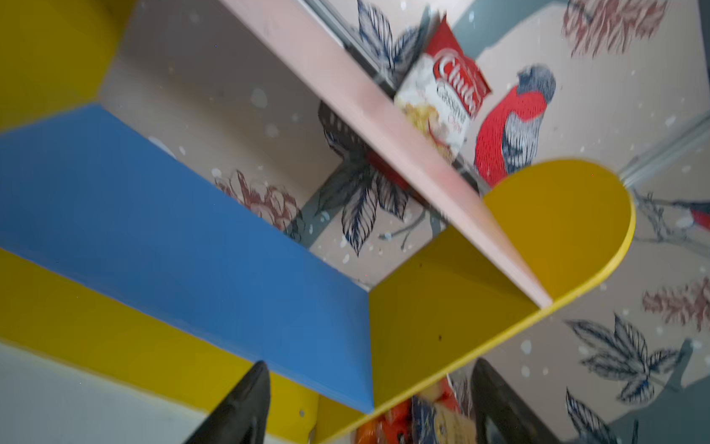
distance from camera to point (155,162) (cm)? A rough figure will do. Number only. 39
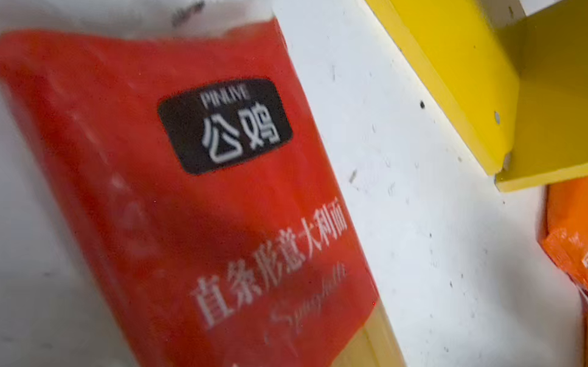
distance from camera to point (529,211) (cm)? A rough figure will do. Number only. 33
